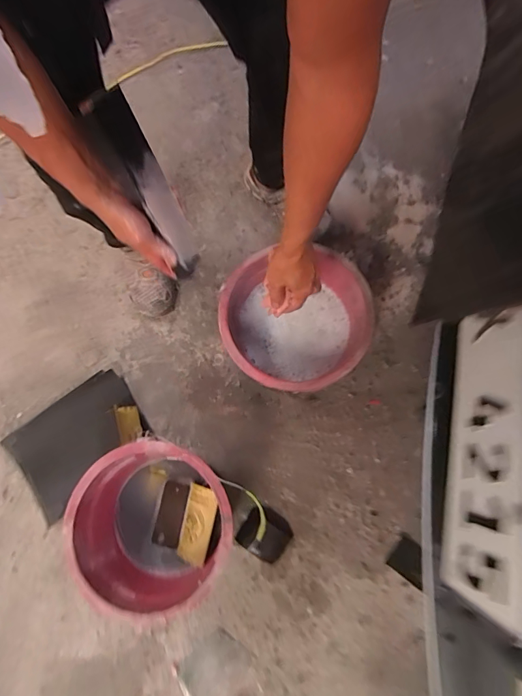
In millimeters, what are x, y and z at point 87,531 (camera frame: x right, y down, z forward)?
(-313, 332, 731)

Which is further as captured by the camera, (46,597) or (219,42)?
(219,42)

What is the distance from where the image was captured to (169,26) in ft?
3.993

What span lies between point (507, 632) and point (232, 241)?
0.890 meters

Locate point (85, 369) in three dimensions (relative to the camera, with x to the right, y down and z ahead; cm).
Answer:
(-41.6, 5.1, 95.8)

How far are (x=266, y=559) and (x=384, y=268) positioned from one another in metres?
0.696

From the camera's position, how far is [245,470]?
0.870 m

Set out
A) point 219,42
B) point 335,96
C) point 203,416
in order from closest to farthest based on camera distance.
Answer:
point 335,96 < point 203,416 < point 219,42

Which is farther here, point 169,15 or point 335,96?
point 169,15

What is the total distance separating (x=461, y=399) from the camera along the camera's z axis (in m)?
0.426

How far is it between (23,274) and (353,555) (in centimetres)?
103.4

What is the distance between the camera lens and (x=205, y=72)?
3.782 feet

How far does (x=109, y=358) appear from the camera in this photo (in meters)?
0.949

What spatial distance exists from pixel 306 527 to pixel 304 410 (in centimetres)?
24.9

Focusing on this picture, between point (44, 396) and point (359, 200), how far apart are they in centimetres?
90.8

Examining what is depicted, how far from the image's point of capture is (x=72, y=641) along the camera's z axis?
0.862m

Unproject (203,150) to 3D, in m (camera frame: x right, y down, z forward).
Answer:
(-0.150, -0.517, 1.074)

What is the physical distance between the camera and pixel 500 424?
0.349m

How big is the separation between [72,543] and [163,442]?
0.748 ft

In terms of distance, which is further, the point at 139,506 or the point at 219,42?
the point at 219,42

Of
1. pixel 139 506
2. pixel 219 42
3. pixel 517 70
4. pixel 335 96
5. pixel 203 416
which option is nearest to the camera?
pixel 335 96

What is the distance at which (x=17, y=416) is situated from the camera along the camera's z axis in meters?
0.965

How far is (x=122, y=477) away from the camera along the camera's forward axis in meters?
0.779
